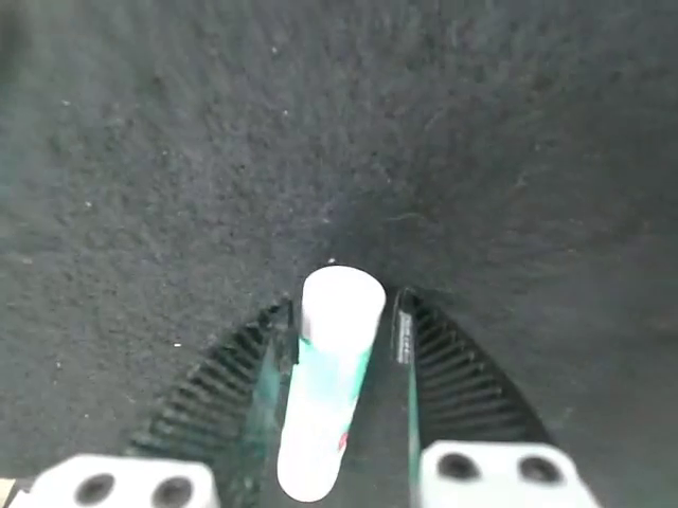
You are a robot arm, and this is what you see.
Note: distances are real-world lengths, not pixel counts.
The spot at pixel (264, 163) is how far from the spot at pixel (580, 358)?
9.9 centimetres
i need the depth for the white tube near (329, 361)
12.5 centimetres
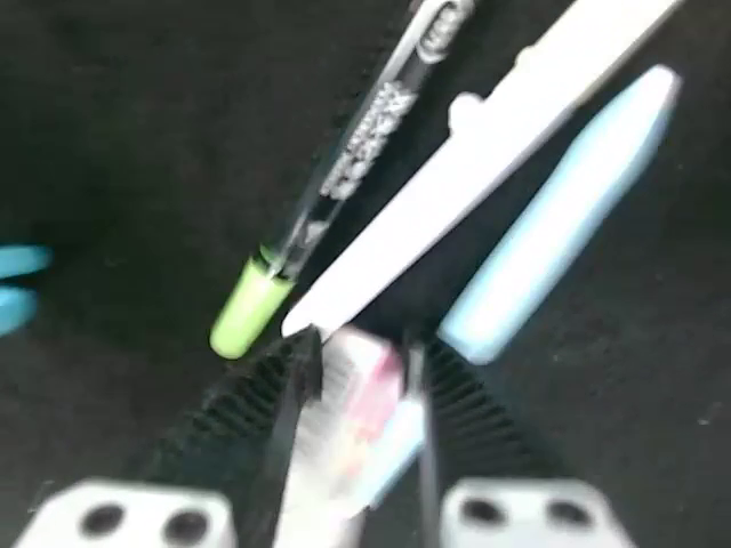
The pale blue plastic pen near (560, 217) is how far from the slim white plastic pen near (480, 143)?
2.3 centimetres
i need the depth for the slim white plastic pen near (480, 143)
9.9 centimetres
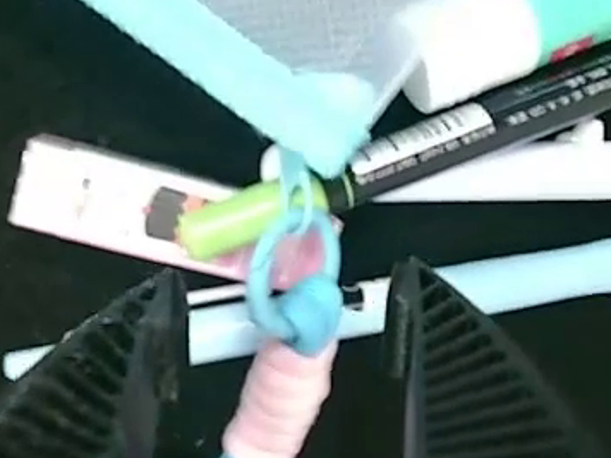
The light blue pen near (538, 277) is how far from the pink eraser near (100, 196)?
9.4 centimetres
i need the depth for the pink eraser near (100, 196)
14.0 centimetres
